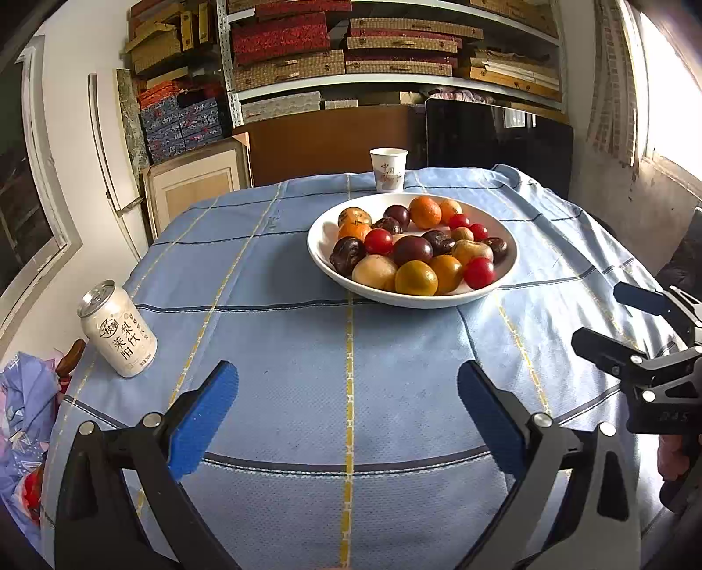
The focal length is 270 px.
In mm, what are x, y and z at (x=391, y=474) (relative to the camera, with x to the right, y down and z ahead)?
(29, 120, 144)

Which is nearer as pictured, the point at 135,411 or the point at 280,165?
the point at 135,411

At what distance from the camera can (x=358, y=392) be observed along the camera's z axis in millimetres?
196

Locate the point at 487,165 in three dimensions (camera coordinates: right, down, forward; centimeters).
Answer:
(70.4, -61.7, 112.1)

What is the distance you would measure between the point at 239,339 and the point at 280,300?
0.06m

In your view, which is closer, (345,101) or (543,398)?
(543,398)

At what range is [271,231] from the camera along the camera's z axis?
412 millimetres

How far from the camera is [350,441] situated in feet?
0.54

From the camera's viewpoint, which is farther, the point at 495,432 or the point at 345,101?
the point at 345,101

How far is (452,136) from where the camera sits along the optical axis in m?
1.05

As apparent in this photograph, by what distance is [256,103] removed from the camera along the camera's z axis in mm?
1046

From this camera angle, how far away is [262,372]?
8.47 inches

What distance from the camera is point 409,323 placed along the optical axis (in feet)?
0.80

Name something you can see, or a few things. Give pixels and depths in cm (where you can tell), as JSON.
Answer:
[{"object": "woven cloth table cover", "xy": [351, 351], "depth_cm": 22.6}, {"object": "white bowl", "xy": [320, 246]}, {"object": "metal drink can", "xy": [119, 331], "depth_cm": 18.1}, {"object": "matt paper cup", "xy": [388, 169], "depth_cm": 46.3}]

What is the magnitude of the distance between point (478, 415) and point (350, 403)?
119mm

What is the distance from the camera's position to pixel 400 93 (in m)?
1.07

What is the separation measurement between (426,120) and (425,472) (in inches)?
50.72

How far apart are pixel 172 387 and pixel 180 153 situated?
58.25 inches
